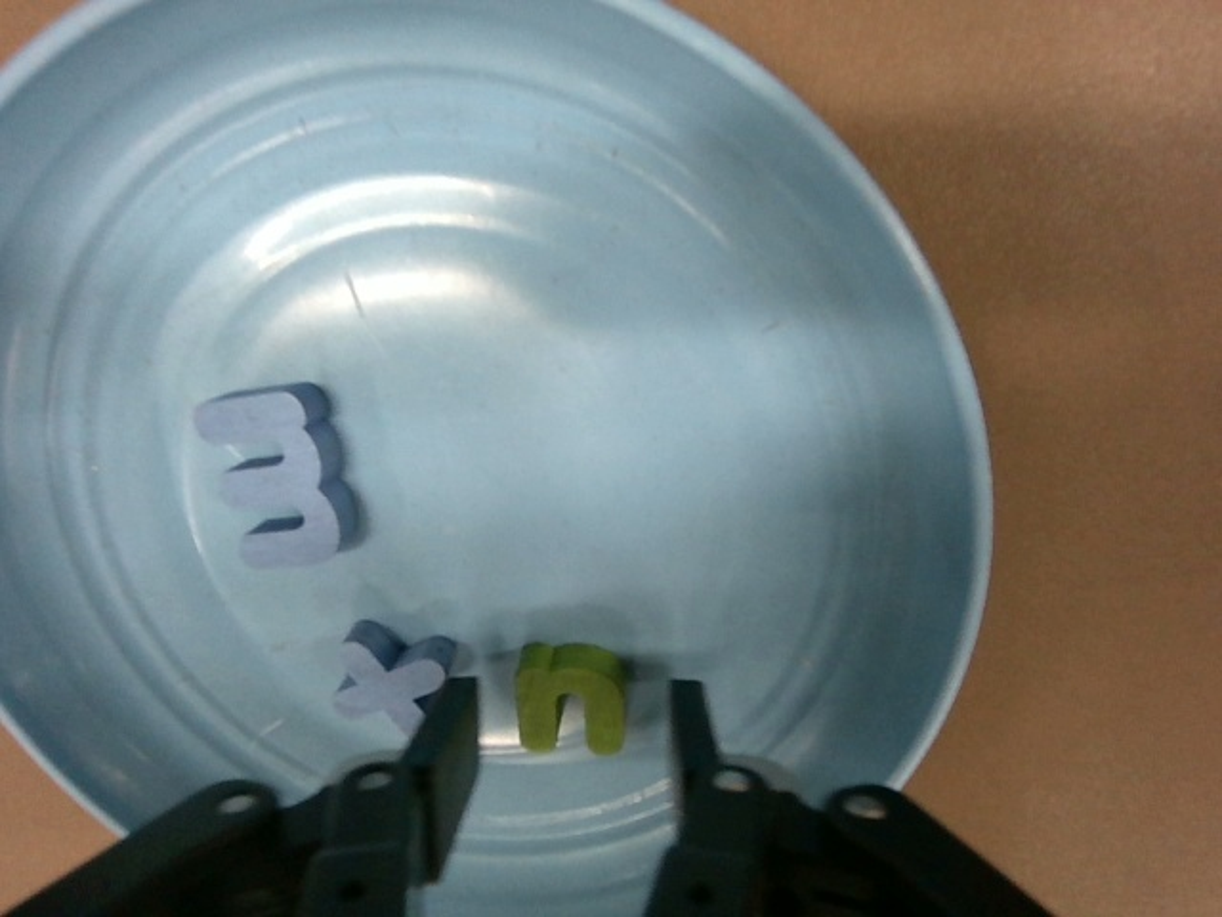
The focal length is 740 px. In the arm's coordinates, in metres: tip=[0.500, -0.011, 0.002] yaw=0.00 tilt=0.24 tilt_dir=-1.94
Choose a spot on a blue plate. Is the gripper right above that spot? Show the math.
Blue plate: pixel (625, 335)
Where the gripper would land: (573, 735)
Gap right in the picture ≈ 0.014 m
Gap up in the picture ≈ 0.090 m
Picture right, in the arm's axes = (cos(yaw), sin(yaw)) = (cos(0.00), sin(0.00)) = (1.000, 0.000)
Picture up, in the arm's axes = (-sin(yaw), cos(yaw)) = (0.000, 1.000)
Move = gap right · picture right + gap up · picture up = 0.014 · (1.000, 0.000) + 0.090 · (0.000, 1.000) = (0.014, 0.090) m
Goal = tip + move = (0.500, -0.011) + (0.014, 0.090) = (0.514, 0.079) m
Length of the move = √(0.014² + 0.090²) = 0.091 m
Lined up (within 0.02 m)? 0.091 ≥ 0.02, so no
